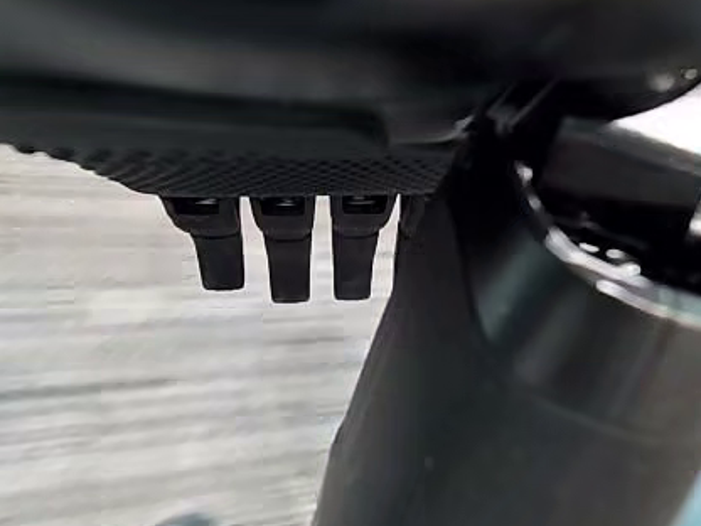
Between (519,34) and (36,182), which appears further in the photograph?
(36,182)

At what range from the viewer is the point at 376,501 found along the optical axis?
0.298ft

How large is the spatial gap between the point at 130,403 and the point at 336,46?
2.110 ft

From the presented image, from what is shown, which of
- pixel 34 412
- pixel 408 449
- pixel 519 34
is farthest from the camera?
pixel 34 412

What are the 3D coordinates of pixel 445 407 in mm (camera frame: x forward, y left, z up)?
(79, -14, -22)

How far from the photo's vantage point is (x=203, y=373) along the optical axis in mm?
638

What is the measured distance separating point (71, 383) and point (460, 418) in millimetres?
639

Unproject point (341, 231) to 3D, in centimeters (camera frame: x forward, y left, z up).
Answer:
(14.9, 0.3, 0.9)

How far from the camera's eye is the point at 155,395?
0.619 meters

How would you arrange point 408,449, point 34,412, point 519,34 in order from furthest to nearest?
point 34,412, point 408,449, point 519,34

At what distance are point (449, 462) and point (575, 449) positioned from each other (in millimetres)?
19

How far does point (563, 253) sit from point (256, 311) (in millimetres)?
632

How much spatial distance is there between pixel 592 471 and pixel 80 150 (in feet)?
0.268

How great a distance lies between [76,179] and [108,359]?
24.1 cm

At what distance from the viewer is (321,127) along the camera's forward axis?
63mm

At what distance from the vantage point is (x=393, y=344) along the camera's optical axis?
92 mm

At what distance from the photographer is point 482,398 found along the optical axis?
7.3cm

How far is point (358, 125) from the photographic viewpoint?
0.209ft

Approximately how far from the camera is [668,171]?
0.062 m

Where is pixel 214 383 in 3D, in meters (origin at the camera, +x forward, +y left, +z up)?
(0.638, 0.169, -0.150)

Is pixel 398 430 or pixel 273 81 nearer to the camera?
pixel 273 81

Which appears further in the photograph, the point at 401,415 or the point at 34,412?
the point at 34,412

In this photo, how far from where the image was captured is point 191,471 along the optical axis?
607mm
